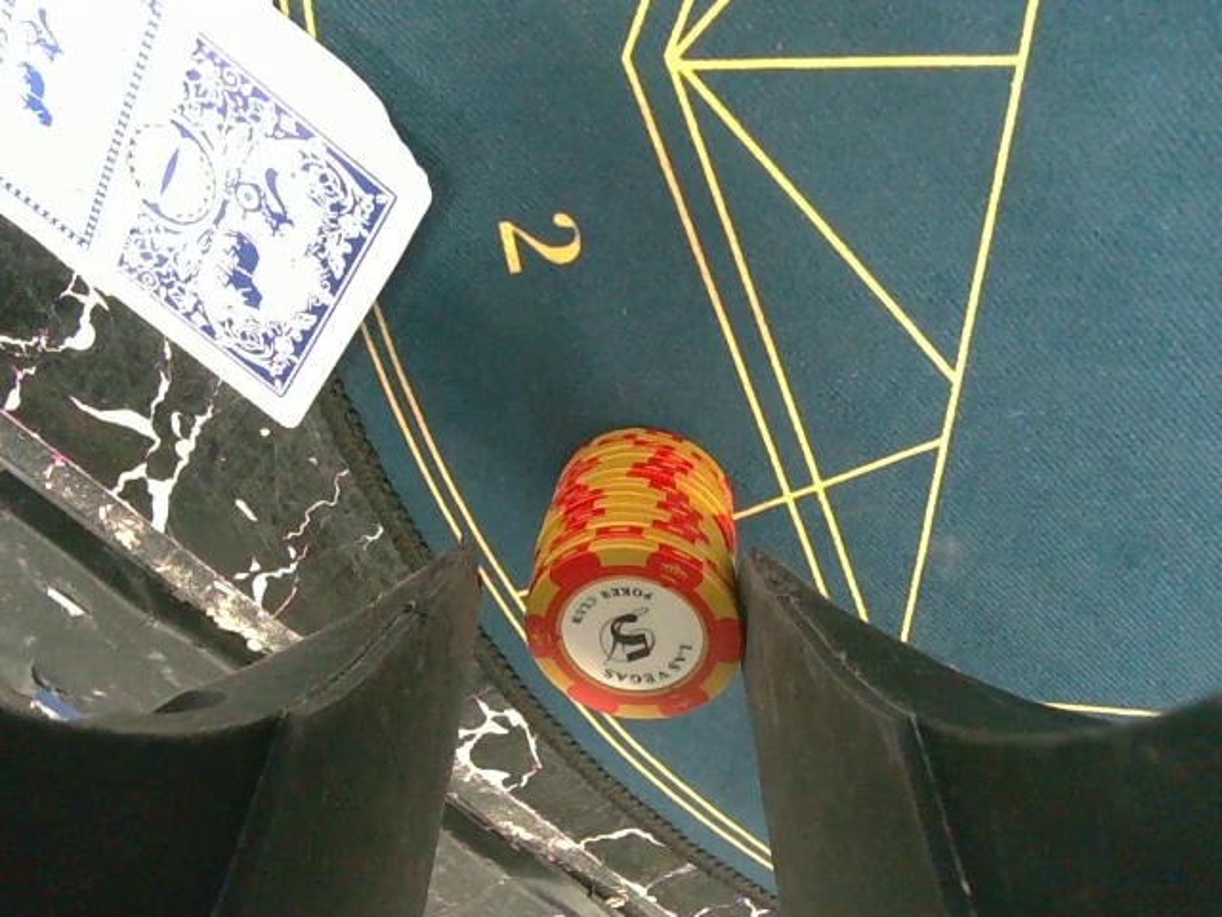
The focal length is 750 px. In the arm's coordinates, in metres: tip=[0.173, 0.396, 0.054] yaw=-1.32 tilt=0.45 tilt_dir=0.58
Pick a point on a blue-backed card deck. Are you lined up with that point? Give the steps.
Blue-backed card deck: at (193, 153)
Where the gripper would land: (604, 565)
Offset right in the picture ~ -0.077 m
Offset up in the picture ~ 0.075 m
Picture right, in the arm's axes = (cos(yaw), sin(yaw)) = (cos(-1.32), sin(-1.32)) = (0.248, -0.969)
Picture up, in the arm's axes = (-sin(yaw), cos(yaw)) = (0.969, 0.248)
Move = offset right * picture right + offset up * picture up = -0.077 * (0.248, -0.969) + 0.075 * (0.969, 0.248) = (0.054, 0.093) m
New position = tip + move = (0.173, 0.396) + (0.054, 0.093) = (0.227, 0.489) m
Length of the move = sqrt(0.054**2 + 0.093**2) = 0.108 m
Lined up (within 0.02 m)? 0.108 >= 0.02, so no
